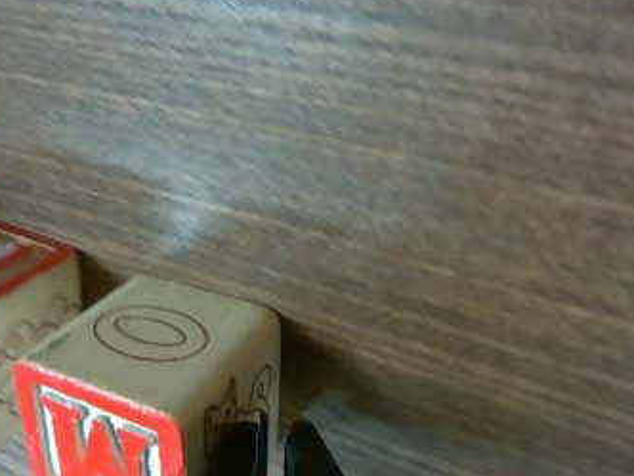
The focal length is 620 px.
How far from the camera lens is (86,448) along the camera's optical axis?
0.087 metres

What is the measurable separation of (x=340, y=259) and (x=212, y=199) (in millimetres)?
23

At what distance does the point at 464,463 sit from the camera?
10.1 centimetres

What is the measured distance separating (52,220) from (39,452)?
0.045 metres

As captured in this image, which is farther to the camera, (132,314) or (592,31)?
(132,314)

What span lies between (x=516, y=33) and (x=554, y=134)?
0.013 m

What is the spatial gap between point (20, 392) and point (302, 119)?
0.190 feet

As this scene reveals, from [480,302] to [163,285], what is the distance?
0.054m

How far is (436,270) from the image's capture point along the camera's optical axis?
0.090 meters

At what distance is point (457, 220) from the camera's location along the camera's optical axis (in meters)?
0.086

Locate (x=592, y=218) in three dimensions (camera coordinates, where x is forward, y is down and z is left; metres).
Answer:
(0.079, -0.002, -0.034)

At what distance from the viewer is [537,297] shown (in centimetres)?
8.6

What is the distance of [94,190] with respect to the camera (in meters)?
0.110

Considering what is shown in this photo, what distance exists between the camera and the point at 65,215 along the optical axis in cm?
11.5

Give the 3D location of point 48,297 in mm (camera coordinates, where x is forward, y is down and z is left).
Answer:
(111, 11, 49)

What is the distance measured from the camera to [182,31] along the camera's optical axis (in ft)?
0.298

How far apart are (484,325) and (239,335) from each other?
0.037 m

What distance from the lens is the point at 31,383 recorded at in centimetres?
8.8

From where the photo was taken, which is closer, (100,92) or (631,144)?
(631,144)

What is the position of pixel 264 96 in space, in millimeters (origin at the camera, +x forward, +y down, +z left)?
(90, -21, 8)

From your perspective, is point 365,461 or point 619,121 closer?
point 619,121
